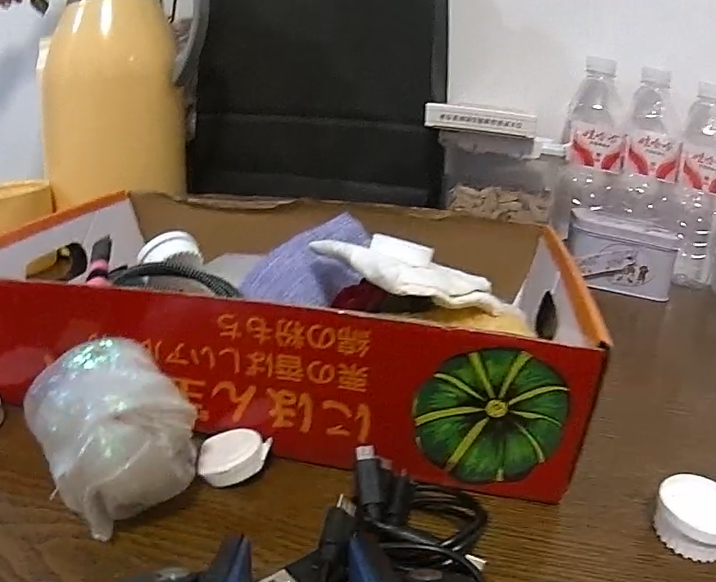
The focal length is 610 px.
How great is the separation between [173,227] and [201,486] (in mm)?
290

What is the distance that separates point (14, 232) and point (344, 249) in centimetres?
21.6

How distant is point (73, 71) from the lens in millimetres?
483

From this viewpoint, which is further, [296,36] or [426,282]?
[296,36]

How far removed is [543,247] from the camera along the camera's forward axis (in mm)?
400

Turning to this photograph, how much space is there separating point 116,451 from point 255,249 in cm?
29.7

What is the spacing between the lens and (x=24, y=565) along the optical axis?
0.171 metres

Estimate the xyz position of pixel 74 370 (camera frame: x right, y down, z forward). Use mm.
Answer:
(-97, 25, 191)

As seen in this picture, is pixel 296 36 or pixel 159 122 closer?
pixel 159 122

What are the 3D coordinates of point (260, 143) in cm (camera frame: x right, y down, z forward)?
(-9.9, -15.6, 62.3)

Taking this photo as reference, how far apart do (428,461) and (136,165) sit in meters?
0.411

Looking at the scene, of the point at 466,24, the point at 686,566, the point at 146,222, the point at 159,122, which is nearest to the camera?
the point at 686,566

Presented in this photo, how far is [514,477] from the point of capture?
228 millimetres

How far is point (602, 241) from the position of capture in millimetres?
533

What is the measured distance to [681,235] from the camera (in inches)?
23.08

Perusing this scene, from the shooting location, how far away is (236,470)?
0.224 meters

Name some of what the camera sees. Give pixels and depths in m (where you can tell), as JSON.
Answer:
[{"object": "black USB cable", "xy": [380, 535]}, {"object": "white cap", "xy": [699, 515], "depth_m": 0.203}, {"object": "red cardboard box", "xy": [215, 345], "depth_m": 0.234}]

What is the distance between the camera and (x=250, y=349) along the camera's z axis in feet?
0.761
